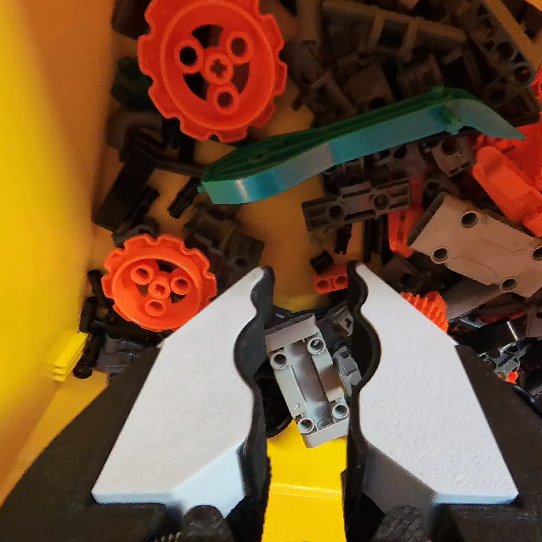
The surface at (x=11, y=409) has a depth from the camera of 12.5 centimetres.
Of the surface at (x=130, y=474) and the surface at (x=511, y=274), the lower depth value goes to the surface at (x=130, y=474).
The real-world distance between the surface at (x=511, y=274) and the surface at (x=94, y=484) is approximately 14.7 centimetres.
Of the surface at (x=384, y=184) and the surface at (x=404, y=306), the more remote from the camera is the surface at (x=384, y=184).
Comparing how far the surface at (x=94, y=484) and the surface at (x=334, y=108) are from the camera, the nearer is the surface at (x=94, y=484).
The estimated distance from the surface at (x=384, y=184) to the surface at (x=334, y=108) is 2.9 centimetres.
